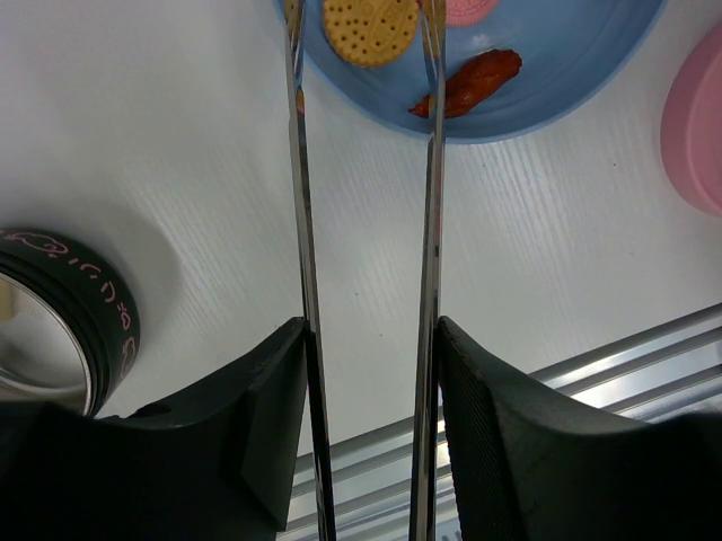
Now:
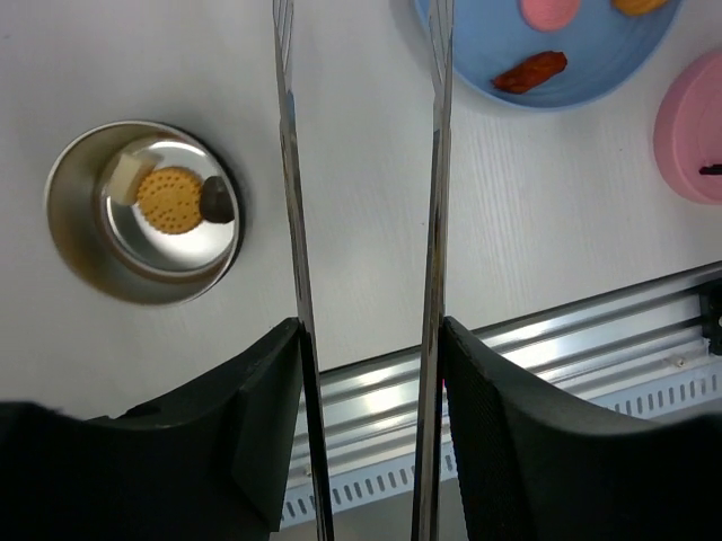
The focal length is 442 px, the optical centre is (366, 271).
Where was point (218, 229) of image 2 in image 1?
hidden
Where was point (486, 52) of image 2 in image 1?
[404, 64]
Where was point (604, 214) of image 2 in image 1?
[599, 250]
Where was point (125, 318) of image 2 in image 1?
hidden
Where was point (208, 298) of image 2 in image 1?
[118, 408]
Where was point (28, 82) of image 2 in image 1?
out of view
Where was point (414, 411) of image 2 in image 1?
[386, 500]
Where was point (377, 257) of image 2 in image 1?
hidden
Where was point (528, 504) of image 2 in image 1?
on the gripper
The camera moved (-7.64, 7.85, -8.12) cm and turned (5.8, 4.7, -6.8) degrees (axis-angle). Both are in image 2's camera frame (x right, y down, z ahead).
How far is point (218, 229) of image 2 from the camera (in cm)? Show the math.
In image 1: hidden, so can't triangulate
Estimated depth ≈ 33.5 cm
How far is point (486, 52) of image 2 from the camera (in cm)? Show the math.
In image 1: (404, 64)
Lens distortion: small
Corrected for the turn = (404, 64) rotated by (-5.8, -4.7, 6.8) degrees = (387, 121)
Shift in x = 387 - 486 = -99 px
Pixels from centre = 387 - 366 = 21 px
Depth = (focal length × move right - pixels from centre × move ahead) / shift = (442 × (-7.64) - 21 × (-8.12)) / (-99) = (-3376.88 - (-170.52)) / (-99) = -3206.36 / (-99) = 32.4 cm
